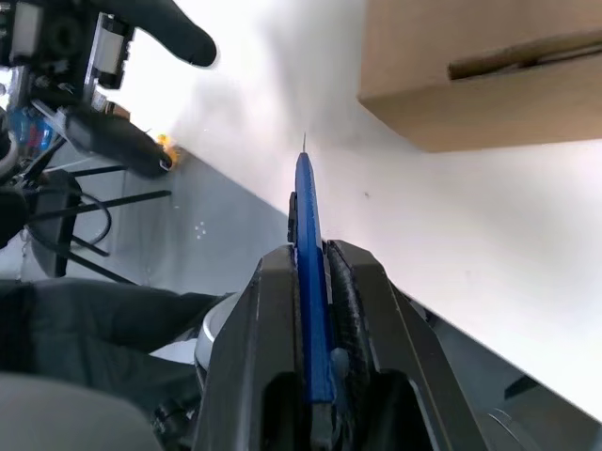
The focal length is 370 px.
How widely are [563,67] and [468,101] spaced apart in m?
0.026

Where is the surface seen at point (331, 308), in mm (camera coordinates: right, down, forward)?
(7, 18, 76)

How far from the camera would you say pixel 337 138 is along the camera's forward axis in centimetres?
19.8

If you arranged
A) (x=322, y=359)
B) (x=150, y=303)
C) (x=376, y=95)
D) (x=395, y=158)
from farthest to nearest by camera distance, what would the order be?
(x=150, y=303) → (x=395, y=158) → (x=376, y=95) → (x=322, y=359)

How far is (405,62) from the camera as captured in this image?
0.114m

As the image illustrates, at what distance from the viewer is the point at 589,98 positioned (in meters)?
0.104

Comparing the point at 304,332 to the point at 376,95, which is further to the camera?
the point at 376,95

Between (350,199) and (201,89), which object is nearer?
(350,199)

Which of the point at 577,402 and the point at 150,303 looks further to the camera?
the point at 150,303

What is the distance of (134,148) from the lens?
0.158 metres

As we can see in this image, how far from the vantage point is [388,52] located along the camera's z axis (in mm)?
118

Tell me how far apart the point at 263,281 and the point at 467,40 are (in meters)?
0.087

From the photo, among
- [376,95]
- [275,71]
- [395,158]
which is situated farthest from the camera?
[275,71]

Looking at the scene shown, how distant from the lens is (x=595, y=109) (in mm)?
109

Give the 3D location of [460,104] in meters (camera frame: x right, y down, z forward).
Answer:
(0.052, -0.038, 0.117)

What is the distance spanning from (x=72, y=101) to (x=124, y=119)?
0.024 m

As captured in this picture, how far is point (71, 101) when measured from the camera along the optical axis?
0.160m

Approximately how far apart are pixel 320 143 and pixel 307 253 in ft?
0.436

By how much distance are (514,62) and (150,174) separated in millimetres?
141

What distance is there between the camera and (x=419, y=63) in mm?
111

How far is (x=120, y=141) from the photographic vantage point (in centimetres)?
15.5

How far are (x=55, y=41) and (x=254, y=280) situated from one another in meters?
0.148

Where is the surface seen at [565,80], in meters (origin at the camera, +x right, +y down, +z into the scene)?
(0.072, -0.038, 0.098)
